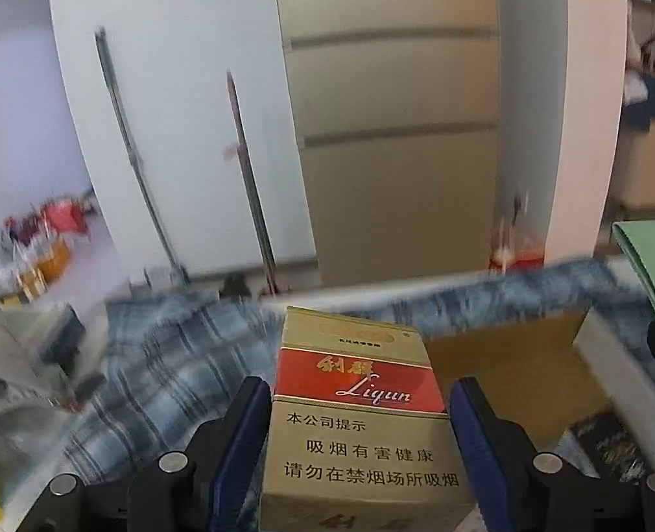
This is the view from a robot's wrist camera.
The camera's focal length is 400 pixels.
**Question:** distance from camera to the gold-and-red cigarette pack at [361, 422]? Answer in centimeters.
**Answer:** It's about 10.7 cm away.

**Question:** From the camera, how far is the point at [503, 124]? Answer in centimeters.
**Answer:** That's 138.5 cm.

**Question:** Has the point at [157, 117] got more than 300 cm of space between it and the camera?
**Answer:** nope

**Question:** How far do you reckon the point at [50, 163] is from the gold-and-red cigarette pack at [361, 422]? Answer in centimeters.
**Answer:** Estimated: 341.2 cm.

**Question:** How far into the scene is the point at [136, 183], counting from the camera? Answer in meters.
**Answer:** Roughly 1.488 m.

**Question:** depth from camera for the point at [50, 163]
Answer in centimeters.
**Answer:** Somewhere near 253.8 cm.

